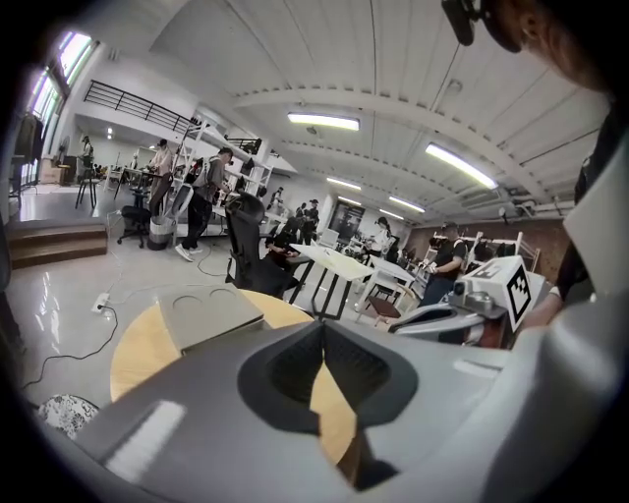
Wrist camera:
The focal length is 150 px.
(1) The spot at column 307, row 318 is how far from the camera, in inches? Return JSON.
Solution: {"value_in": 21}
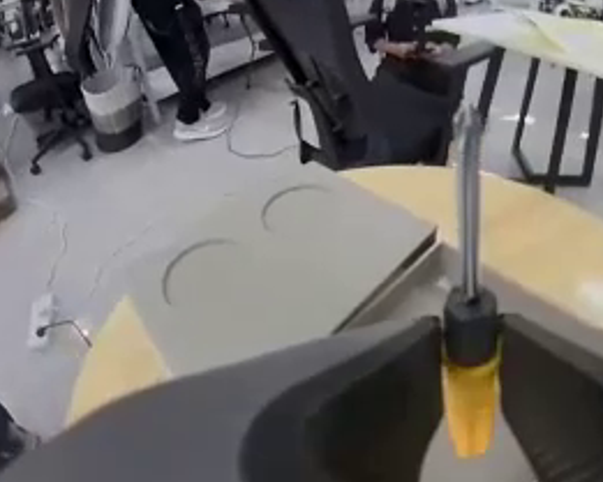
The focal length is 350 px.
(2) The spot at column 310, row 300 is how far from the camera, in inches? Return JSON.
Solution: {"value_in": 12}
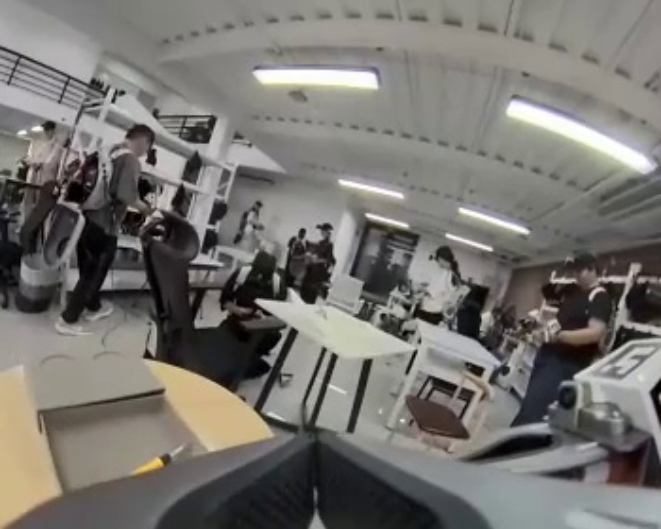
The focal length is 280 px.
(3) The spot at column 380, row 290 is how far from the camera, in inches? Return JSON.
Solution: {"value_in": 211}
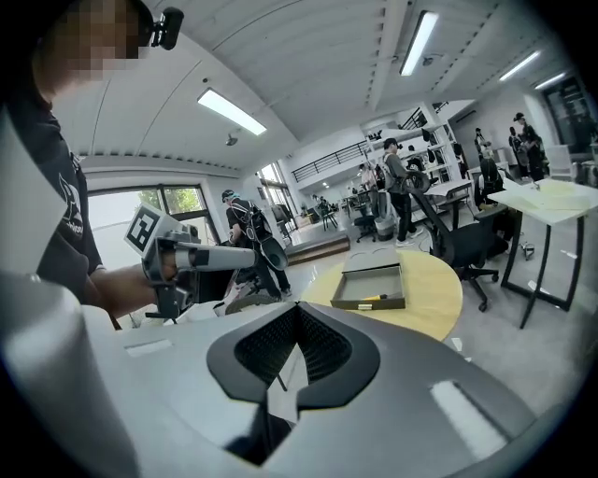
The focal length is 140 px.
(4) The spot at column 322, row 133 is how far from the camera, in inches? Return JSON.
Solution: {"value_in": 115}
